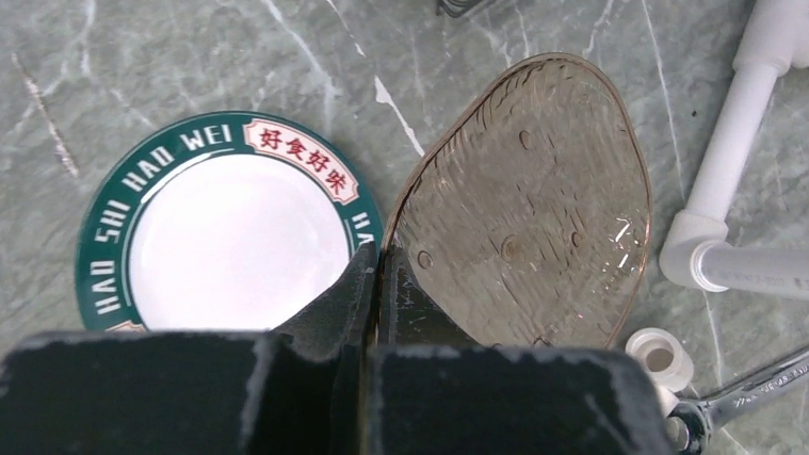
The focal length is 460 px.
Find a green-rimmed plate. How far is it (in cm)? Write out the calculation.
Location: (231, 237)
Edge pixels: (83, 221), (379, 219)
Size in the image = sqrt((379 - 83)^2 + (221 - 219)^2) = 296 px
Real size ≈ 19.1 cm
Depth = focal length * real size / size in the image = 460 * 19.1 / 296 = 29.7 cm
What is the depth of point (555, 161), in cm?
17.9
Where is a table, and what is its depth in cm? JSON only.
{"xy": [167, 29], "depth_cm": 34.2}
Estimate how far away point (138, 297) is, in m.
0.305
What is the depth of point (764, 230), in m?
0.341
